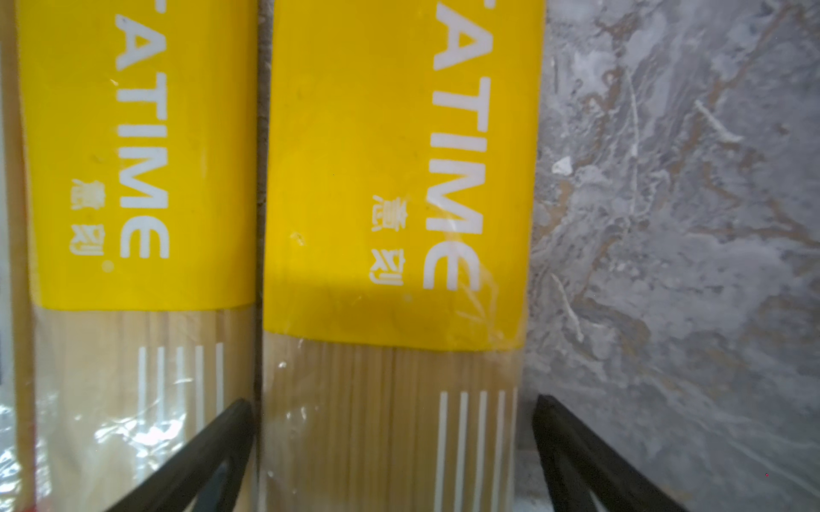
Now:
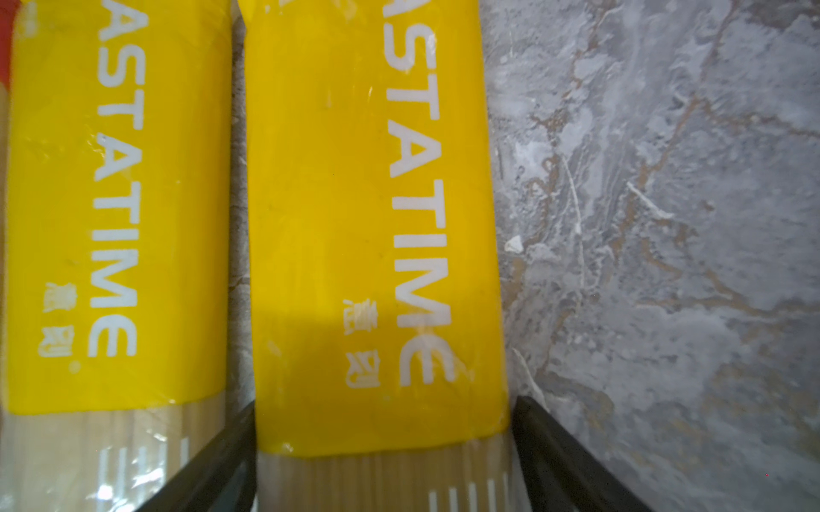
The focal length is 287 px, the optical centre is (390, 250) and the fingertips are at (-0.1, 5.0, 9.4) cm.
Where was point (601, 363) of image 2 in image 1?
[642, 291]
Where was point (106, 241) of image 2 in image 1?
[132, 138]
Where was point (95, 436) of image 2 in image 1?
[131, 334]
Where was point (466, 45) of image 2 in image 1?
out of view
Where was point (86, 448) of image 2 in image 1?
[123, 345]
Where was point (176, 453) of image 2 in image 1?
[212, 355]
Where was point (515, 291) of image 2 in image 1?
[559, 215]
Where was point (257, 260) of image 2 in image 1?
[282, 153]
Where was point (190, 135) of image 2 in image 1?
[217, 26]
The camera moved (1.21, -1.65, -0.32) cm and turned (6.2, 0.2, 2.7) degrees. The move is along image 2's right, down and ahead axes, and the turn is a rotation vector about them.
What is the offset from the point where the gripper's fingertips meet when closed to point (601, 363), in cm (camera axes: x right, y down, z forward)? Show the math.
Match in image 1: (642, 291)
Lens distortion: small
Without the rotation = (642, 291) rotated by (-6.2, -0.2, -2.7) degrees = (647, 311)
Shift in y = 311 - 363 = -52 px
Pixels from centre = 311 - 250 = 61 px
Depth = (focal length * move down - pixels from centre * move ahead) / shift = (287 * (-1.65) - 61 * (-0.32)) / (-52) = (-473.55 - (-19.52)) / (-52) = -454.03 / (-52) = 8.7 cm
Right of the camera ~ 6.5 cm
Down from the camera ~ 3.2 cm
From the fingertips = (right, down, depth) - fingertips = (6.5, 3.2, 8.7) - (-0.1, 5.0, 9.4) = (6.6, -1.8, -0.7) cm
If I closed now, would that point be between the fingertips? no
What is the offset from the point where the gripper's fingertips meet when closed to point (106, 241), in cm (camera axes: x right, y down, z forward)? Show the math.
Match in image 1: (132, 138)
Lens distortion: small, but non-square pixels can throw off triangulation
Depth ~ 9.3 cm
Right of the camera = (x - centre x) * depth / focal length = (106 - 390) * 9.3 / 287 = -9.2 cm
Down from the camera = (y - centre y) * depth / focal length = (241 - 250) * 9.3 / 287 = -0.3 cm
From the fingertips = (right, down, depth) - fingertips = (-9.2, -0.3, 9.3) - (-0.1, 5.0, 9.4) = (-9.1, -5.3, -0.1) cm
If I closed now, would that point be between the fingertips? no
